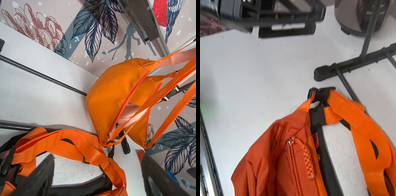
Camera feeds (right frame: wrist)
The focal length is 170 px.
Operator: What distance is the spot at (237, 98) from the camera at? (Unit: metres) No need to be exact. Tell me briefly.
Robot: From where the picture was taken, the spot at (237, 98) is about 0.46 metres away.
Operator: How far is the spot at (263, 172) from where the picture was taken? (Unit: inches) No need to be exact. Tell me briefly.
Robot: The spot at (263, 172) lies at roughly 10 inches from the camera.
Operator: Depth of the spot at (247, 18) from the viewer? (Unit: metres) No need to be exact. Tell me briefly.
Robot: The spot at (247, 18) sits 0.16 metres from the camera.
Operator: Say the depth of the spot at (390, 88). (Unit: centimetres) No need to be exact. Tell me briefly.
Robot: Along the camera's viewing axis, the spot at (390, 88) is 44 centimetres out.
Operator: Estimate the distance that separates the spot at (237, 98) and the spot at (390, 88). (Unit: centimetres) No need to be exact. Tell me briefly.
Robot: Between the spot at (237, 98) and the spot at (390, 88), the distance is 41 centimetres.
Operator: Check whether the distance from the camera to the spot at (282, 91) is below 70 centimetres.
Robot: yes
